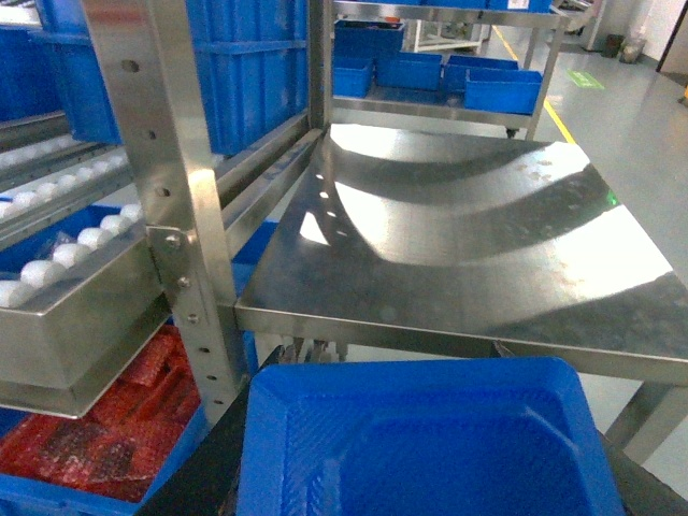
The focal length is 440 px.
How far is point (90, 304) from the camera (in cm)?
32.2
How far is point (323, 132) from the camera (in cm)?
96.4
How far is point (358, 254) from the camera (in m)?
0.573
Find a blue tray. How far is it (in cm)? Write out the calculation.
Location: (430, 441)
Edges: (244, 436), (599, 436)
Span in pixels = 599 - 244 = 355 px
True span: about 5.0 cm
Distance = focal length * true span / span in pixels = 440 * 5.0 / 355 = 6.2 cm
